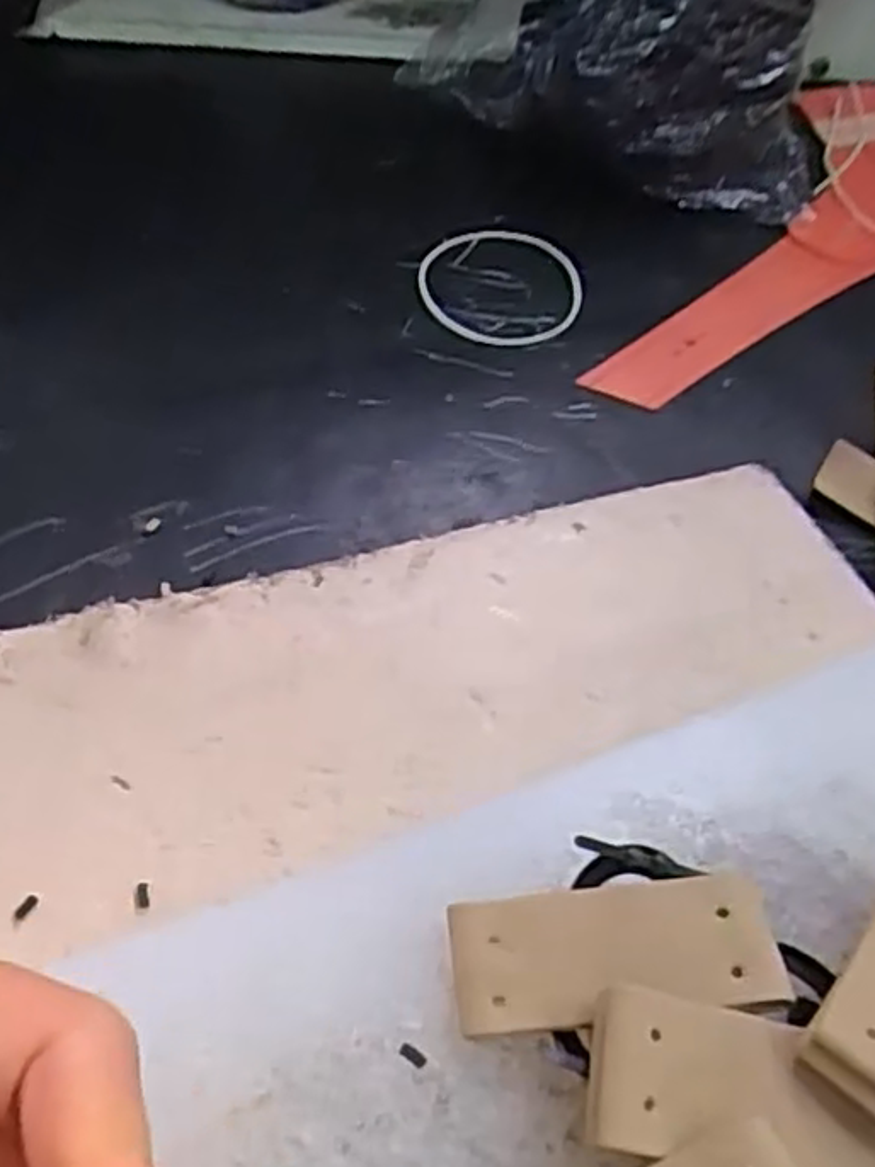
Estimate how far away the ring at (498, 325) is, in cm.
44.1
